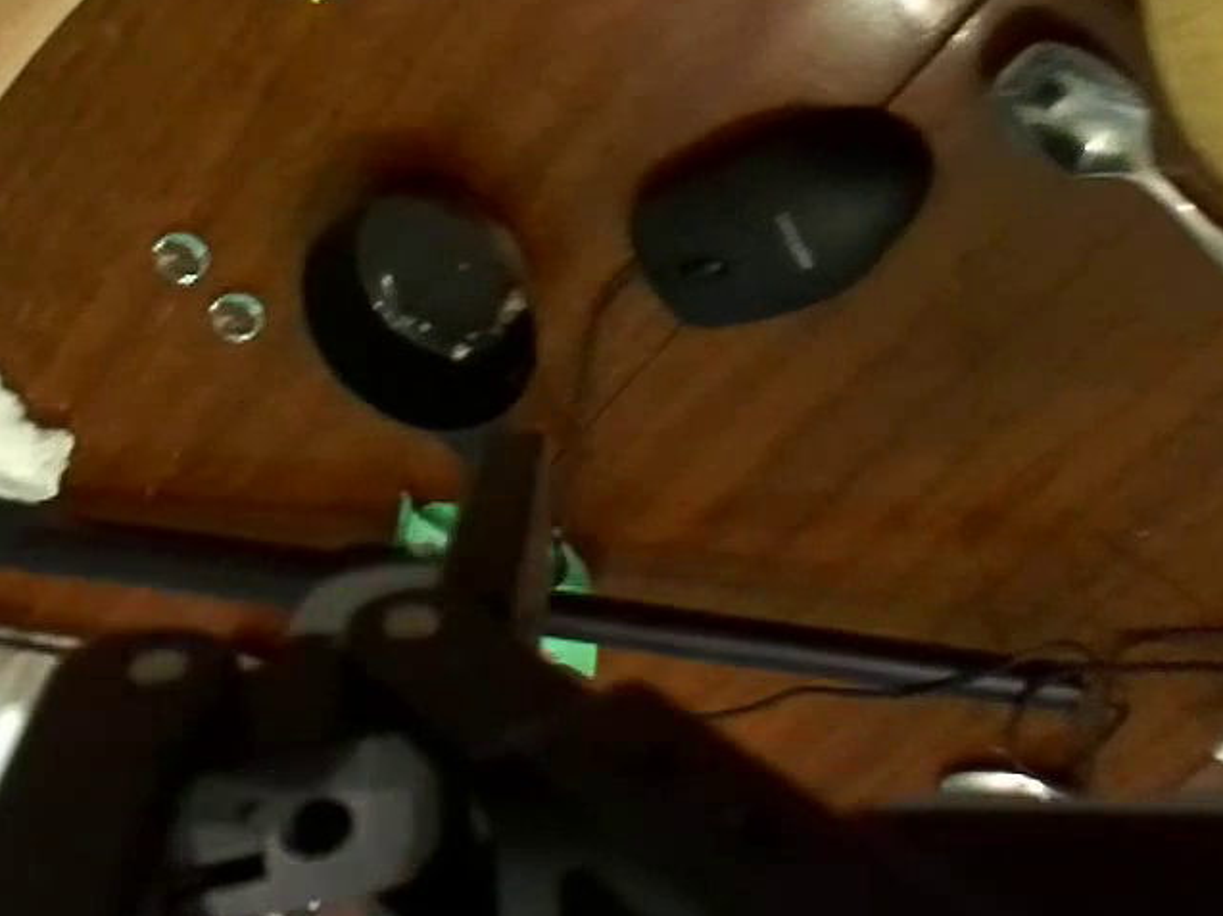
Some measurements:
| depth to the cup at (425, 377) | 52.0 centimeters. |
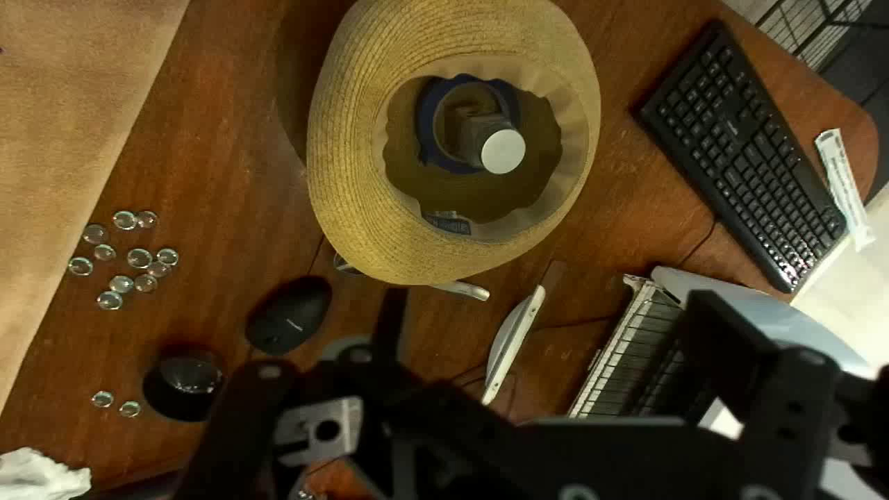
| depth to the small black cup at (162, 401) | 56.0 centimeters. |
